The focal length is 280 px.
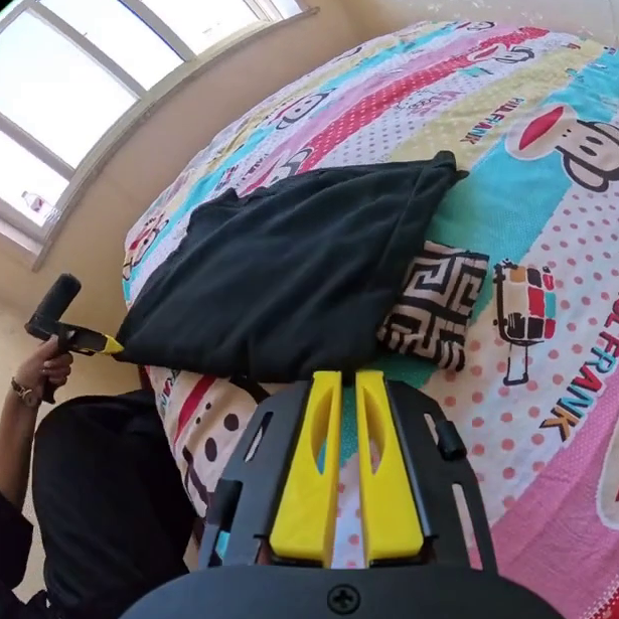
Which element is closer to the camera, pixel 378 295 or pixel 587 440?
pixel 587 440

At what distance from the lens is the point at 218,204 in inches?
17.49

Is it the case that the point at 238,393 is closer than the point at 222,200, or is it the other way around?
the point at 238,393

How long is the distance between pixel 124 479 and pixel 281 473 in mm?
401

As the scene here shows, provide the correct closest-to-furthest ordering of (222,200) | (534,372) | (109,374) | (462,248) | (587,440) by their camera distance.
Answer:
(587,440)
(534,372)
(462,248)
(222,200)
(109,374)

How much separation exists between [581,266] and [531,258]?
0.05 m

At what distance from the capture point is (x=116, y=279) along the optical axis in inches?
50.30

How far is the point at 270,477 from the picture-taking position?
0.07 metres

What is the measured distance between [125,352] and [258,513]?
36.9cm

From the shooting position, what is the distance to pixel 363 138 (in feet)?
1.33

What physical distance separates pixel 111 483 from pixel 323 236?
0.41m

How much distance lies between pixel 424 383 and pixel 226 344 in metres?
0.18

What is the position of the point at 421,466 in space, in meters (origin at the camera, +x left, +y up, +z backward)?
(-0.031, -0.043, -0.066)

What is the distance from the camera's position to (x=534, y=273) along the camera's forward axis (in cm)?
18.9

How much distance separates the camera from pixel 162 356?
0.31 meters

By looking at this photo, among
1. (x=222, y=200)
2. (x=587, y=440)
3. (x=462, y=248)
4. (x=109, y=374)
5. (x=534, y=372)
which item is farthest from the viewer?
(x=109, y=374)

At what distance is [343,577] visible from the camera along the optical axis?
0.119 feet

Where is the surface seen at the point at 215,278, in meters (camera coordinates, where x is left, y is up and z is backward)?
(0.106, 0.038, -0.317)

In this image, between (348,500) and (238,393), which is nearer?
(348,500)

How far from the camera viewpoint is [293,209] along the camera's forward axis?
1.026ft

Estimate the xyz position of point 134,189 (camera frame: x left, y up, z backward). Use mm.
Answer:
(795, 585, -1137)

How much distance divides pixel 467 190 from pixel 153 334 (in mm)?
390

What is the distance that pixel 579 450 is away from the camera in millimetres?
108
